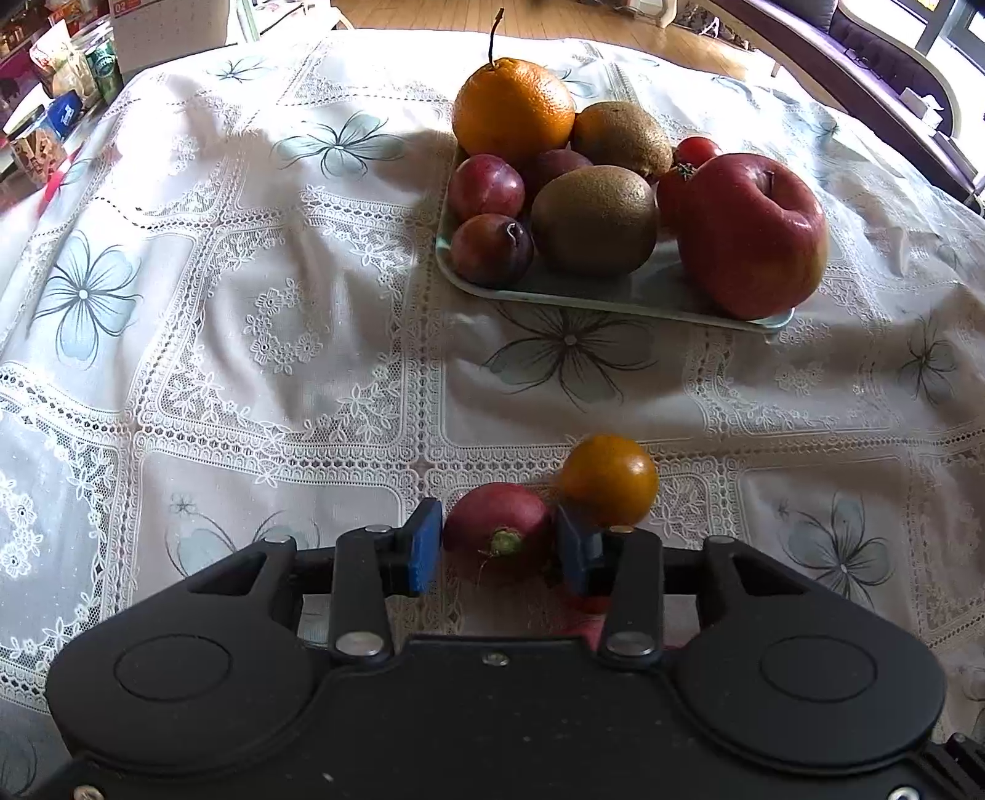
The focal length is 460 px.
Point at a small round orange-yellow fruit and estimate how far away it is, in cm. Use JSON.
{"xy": [610, 476], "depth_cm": 16.3}
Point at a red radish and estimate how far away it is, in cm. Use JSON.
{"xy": [497, 532], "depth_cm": 13.6}
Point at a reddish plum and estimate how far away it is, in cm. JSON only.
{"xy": [484, 184], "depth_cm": 19.7}
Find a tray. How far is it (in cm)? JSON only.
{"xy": [658, 290], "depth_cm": 20.8}
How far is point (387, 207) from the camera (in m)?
0.215
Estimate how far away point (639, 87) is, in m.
0.311
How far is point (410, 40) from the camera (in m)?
0.345
